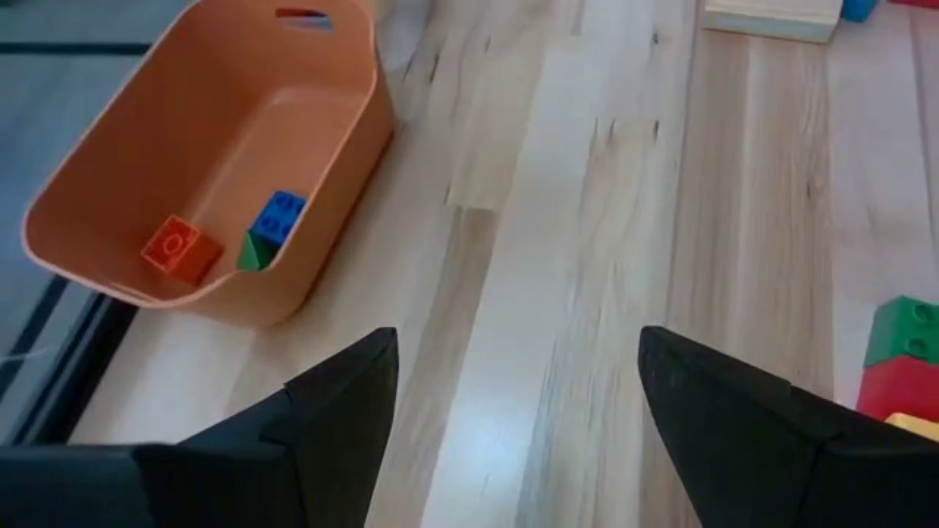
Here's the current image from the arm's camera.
How far does the orange block at (182, 251) lie from the point of view of this shot?
=> Depth: 0.298 metres.
In which direction and by how much should the end effector translate sideways to align with the orange block at (182, 251)?
=> My estimate is 0.195 metres to the left.
